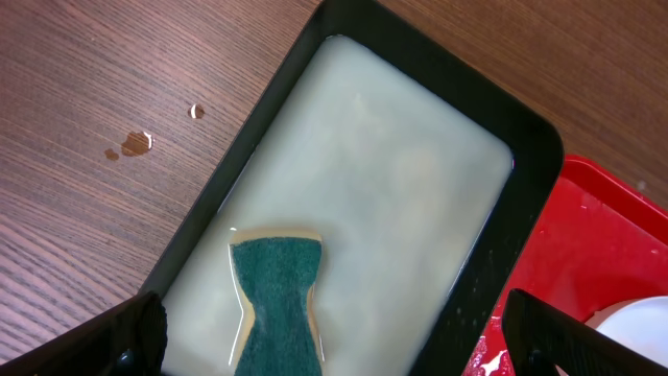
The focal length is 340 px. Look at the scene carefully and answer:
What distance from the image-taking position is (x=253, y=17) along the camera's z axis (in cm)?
23.3

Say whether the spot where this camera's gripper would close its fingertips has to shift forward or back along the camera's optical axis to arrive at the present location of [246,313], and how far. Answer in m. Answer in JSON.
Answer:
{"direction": "forward", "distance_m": 0.124}

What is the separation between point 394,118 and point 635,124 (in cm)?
21.5

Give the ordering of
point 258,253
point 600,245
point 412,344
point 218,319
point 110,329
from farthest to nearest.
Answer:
1. point 600,245
2. point 412,344
3. point 218,319
4. point 258,253
5. point 110,329

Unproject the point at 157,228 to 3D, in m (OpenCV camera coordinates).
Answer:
(-0.114, 0.025, 0.216)

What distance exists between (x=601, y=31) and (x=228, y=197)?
0.331 metres

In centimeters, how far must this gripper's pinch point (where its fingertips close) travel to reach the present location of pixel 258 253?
10.9

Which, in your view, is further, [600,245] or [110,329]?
[600,245]

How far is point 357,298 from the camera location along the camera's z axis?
234 mm

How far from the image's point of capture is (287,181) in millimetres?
229

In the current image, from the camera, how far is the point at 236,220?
222 mm

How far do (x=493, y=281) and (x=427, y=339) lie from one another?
63 mm

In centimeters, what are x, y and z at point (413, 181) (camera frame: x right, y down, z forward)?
(5.7, -0.6, 24.4)

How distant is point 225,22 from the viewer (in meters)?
0.230

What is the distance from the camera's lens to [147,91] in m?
0.219

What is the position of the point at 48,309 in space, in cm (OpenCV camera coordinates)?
(-17.4, 7.3, 20.4)

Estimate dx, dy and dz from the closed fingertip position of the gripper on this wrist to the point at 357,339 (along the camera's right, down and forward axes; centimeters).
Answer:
(1.7, 7.0, 13.7)

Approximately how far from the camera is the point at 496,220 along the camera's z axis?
0.798 ft

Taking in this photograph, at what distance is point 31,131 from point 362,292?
234 mm

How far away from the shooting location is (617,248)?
27.1 cm

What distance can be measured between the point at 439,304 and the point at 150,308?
204mm

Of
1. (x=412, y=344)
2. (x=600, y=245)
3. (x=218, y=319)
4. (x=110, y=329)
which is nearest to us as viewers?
(x=110, y=329)

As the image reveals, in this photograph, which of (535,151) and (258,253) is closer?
(258,253)

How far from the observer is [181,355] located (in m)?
0.212

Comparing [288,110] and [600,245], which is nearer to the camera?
[288,110]

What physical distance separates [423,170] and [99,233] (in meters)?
0.218

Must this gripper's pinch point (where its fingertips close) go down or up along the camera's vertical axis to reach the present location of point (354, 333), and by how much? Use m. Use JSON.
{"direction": "down", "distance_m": 0.066}
